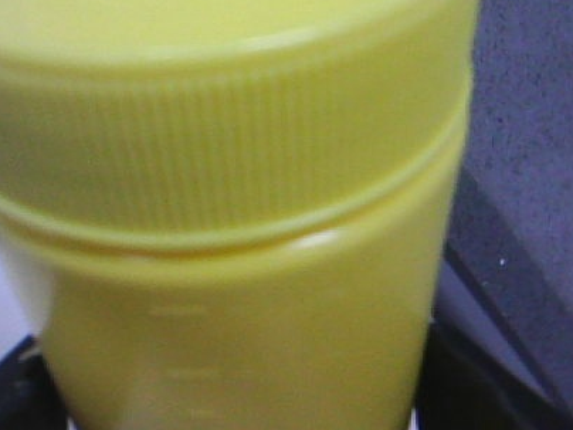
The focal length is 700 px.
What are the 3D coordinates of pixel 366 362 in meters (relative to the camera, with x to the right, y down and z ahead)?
(0.010, 0.019, 0.092)

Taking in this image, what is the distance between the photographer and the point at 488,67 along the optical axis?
39.7 centimetres

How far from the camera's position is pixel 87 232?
2.69 inches

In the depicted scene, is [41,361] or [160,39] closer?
[160,39]

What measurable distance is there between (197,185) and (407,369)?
0.05 meters

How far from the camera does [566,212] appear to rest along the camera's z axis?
0.42 metres

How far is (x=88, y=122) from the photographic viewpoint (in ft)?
0.20

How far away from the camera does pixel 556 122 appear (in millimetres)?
435

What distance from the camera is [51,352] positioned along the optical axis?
8.9 centimetres

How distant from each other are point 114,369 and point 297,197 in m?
0.03

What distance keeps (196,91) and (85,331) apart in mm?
34

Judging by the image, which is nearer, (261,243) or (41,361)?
(261,243)

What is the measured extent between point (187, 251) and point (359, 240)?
0.02 m

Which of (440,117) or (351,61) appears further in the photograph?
(440,117)

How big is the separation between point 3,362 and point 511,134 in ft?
1.15

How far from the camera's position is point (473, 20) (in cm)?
9.4

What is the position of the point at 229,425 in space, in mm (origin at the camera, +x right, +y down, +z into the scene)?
(-7, 26, 87)

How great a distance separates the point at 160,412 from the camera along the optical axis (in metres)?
0.09

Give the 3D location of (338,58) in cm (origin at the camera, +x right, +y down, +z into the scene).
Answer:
(0.5, -1.4, 6.4)

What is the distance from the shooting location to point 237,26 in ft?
0.20

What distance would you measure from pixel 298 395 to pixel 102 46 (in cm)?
4.9
